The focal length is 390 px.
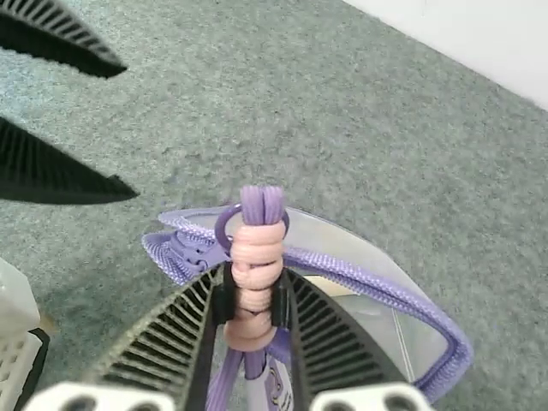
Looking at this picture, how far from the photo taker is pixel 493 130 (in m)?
0.43

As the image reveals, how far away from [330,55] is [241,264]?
414 millimetres

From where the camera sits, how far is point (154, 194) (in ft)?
1.13

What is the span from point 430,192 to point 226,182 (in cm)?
19.9

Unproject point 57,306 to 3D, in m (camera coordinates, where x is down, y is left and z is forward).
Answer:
(0.076, 0.168, 0.290)

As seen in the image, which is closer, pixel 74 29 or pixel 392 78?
pixel 74 29

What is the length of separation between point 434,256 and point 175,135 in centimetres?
26.9

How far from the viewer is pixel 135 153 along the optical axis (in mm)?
366

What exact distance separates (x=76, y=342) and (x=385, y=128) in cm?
34.6

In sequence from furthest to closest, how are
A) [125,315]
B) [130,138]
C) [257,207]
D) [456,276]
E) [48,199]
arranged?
[130,138]
[456,276]
[125,315]
[48,199]
[257,207]

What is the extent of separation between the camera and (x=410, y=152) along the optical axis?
40.3cm

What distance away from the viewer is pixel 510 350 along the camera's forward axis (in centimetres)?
31.0

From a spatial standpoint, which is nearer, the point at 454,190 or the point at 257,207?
the point at 257,207

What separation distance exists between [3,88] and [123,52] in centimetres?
12.5

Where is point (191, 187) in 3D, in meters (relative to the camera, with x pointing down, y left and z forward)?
(-0.017, 0.084, 0.354)

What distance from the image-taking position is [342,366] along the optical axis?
83 millimetres

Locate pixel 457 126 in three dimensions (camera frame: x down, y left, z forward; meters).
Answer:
(-0.088, -0.194, 0.430)

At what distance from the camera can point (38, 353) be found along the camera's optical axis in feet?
0.88

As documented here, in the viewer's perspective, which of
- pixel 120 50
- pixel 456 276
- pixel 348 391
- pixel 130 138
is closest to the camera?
pixel 348 391

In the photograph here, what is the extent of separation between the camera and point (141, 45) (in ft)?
1.45

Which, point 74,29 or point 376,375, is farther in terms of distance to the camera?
point 74,29

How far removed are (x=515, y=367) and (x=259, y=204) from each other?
11.87 inches

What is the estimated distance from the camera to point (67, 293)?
0.29 m
